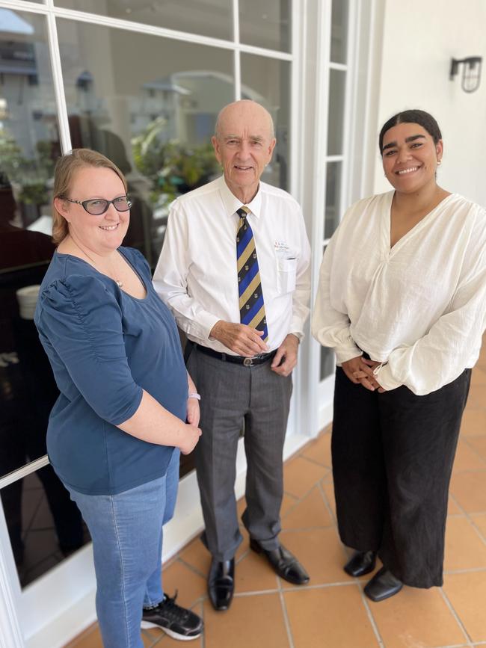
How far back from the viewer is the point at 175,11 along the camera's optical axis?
8.46 feet

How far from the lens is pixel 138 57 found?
534cm

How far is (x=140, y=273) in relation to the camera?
1360 millimetres

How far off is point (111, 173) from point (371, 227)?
0.88 metres

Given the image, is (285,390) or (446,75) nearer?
(285,390)

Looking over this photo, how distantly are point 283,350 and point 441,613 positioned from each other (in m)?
1.22

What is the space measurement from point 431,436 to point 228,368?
76cm

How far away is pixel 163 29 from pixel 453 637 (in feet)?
8.43

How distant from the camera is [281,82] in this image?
2.46m

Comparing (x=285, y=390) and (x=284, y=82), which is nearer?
(x=285, y=390)

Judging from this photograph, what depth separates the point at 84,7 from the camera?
1.90 m

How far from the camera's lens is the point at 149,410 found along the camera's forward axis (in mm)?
1198

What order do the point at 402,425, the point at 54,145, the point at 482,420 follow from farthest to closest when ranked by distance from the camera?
the point at 54,145 → the point at 482,420 → the point at 402,425

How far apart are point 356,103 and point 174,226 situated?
5.30 feet

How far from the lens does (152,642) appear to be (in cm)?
178

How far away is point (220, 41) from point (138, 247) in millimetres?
1215

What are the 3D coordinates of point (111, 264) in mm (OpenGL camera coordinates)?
(-343, 156, -1231)

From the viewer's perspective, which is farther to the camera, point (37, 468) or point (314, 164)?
point (314, 164)

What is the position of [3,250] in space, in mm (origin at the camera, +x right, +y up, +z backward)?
(-777, 240, -1527)

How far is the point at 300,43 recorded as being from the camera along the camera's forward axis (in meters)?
2.36

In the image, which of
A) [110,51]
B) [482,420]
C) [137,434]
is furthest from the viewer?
[110,51]

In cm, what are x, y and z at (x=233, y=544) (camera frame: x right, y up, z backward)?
(-4, -93, -199)

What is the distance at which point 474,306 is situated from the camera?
1.41 m
